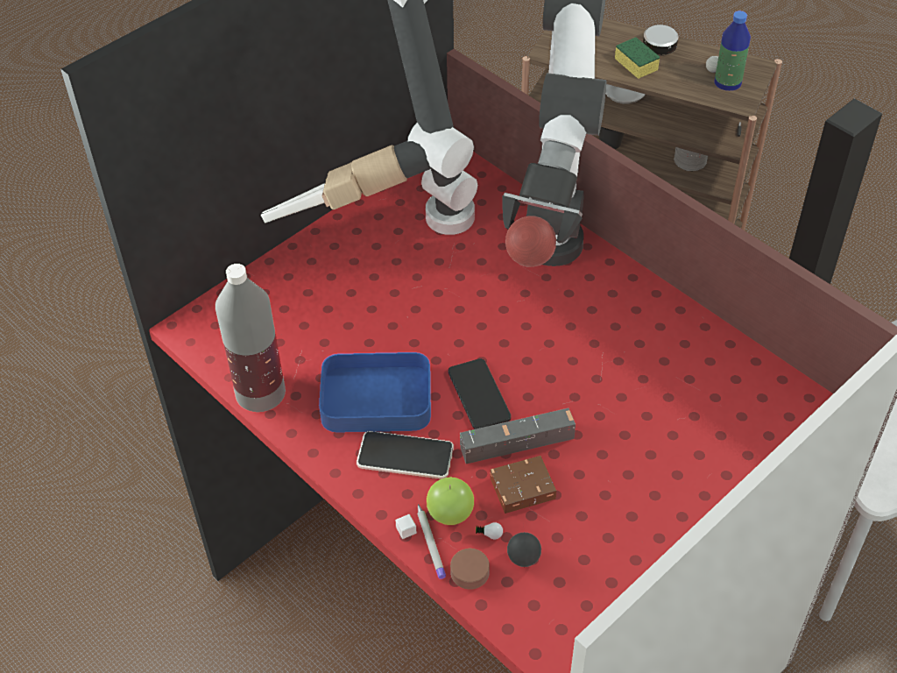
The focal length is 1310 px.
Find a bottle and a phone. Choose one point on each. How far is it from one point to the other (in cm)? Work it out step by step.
Bottle: pixel (250, 342), depth ≈ 213.0 cm
Phone: pixel (405, 455), depth ≈ 219.7 cm
Difference across the image ≈ 31.5 cm
Depth difference = 219.7 - 213.0 = 6.7 cm
Straight-line distance = sqrt(difference across the image^2 + depth difference^2) = sqrt(31.5^2 + 6.7^2) = 32.2 cm
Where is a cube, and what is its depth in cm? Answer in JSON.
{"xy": [406, 526], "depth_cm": 208.8}
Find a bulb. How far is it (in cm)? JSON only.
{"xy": [490, 530], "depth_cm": 208.1}
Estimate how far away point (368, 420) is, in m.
2.21
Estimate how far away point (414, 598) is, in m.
3.04
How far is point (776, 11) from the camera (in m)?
4.49
